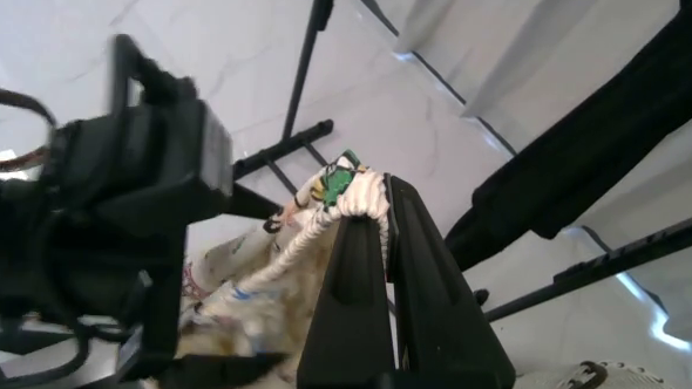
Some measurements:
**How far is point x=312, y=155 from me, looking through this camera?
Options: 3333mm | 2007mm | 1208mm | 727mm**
1208mm

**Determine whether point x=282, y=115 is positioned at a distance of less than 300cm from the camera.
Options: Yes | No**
Yes

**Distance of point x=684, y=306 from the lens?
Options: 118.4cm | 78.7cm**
118.4cm

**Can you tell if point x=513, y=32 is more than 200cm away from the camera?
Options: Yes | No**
No

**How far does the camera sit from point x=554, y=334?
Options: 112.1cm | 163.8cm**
112.1cm

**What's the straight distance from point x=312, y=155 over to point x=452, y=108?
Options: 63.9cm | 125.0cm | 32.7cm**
63.9cm

